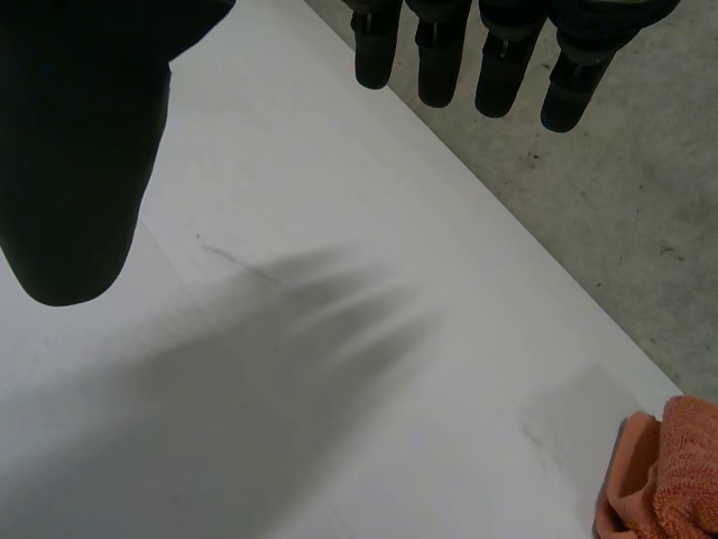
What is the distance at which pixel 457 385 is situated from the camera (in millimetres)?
275

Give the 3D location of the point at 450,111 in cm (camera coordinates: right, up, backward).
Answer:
(14.5, 23.4, -67.1)

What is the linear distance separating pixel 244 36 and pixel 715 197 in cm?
56.5

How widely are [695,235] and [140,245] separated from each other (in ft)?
1.99

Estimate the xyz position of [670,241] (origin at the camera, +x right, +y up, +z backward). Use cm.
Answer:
(39.2, 3.0, -54.5)

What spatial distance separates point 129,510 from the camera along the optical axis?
136mm

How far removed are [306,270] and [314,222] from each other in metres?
0.05

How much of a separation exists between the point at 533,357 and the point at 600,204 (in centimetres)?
32.3

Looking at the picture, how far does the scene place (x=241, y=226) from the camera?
0.26m

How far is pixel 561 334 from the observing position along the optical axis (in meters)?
0.44

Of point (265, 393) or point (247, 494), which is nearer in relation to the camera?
point (247, 494)

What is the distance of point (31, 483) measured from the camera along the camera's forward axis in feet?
0.42

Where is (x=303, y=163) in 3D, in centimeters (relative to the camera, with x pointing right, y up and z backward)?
(-4.1, 8.0, -34.7)

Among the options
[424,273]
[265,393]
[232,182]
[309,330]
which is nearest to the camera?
[265,393]

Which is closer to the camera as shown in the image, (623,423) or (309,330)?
(309,330)

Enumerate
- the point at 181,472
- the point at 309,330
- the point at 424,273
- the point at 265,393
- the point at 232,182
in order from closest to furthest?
the point at 181,472 → the point at 265,393 → the point at 309,330 → the point at 232,182 → the point at 424,273

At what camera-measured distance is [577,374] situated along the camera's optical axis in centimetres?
39.2

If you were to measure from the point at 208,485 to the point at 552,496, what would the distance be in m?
0.20

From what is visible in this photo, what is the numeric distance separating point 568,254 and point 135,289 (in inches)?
22.80

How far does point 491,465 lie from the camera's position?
9.63 inches

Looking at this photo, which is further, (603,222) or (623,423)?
(603,222)

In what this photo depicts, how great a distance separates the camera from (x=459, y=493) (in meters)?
0.22

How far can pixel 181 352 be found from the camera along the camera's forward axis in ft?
0.59
